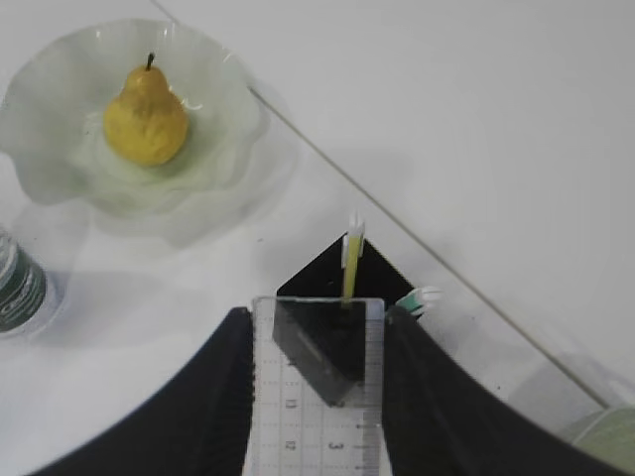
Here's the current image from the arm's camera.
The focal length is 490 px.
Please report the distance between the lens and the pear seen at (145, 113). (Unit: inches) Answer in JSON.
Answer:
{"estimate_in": 16.4}
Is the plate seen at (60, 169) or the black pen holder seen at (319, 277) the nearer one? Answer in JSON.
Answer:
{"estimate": "black pen holder"}
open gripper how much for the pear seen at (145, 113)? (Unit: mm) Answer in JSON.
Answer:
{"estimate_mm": 72}
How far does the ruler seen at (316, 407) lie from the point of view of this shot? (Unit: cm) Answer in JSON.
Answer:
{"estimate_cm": 12.2}
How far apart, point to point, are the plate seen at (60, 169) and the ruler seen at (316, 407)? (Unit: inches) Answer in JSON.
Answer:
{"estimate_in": 16.0}
